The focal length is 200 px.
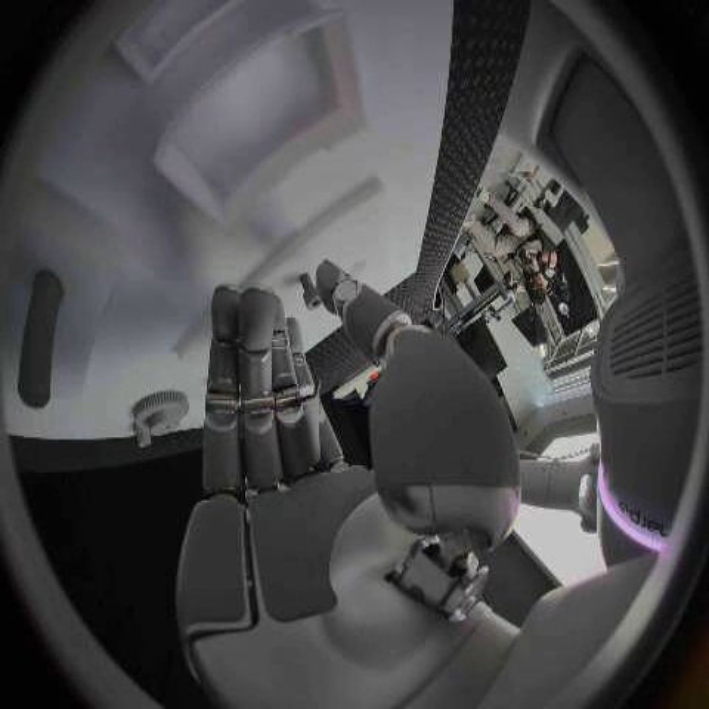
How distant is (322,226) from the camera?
0.356ft

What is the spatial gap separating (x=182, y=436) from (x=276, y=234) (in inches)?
12.70

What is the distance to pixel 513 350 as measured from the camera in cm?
279.3

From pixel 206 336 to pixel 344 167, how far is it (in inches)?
5.12

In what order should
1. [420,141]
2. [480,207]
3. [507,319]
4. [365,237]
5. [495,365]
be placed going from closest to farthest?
[420,141] < [365,237] < [495,365] < [480,207] < [507,319]

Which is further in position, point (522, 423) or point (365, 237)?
point (522, 423)

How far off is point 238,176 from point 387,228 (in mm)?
117

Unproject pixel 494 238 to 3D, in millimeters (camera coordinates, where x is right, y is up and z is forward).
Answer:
(1731, 1100, 1848)

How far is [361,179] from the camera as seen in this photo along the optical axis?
0.098 metres

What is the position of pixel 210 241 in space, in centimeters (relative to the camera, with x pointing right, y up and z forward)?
(-6.9, 4.4, 7.8)

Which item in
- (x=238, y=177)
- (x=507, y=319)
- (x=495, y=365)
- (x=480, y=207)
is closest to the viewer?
(x=238, y=177)

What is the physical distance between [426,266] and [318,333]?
0.178 meters

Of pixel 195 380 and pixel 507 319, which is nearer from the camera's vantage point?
pixel 195 380

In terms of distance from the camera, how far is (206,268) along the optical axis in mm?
87

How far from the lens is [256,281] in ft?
0.377

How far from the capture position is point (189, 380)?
0.491 ft

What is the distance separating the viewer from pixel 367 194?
10.7cm

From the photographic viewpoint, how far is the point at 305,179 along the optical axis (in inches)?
3.23

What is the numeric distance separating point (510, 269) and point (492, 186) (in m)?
0.942

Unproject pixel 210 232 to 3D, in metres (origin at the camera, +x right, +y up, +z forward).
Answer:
(-0.067, 0.046, 0.074)

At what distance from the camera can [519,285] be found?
1.961 meters

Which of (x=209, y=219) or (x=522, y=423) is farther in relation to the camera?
(x=522, y=423)

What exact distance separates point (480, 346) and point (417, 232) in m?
1.175
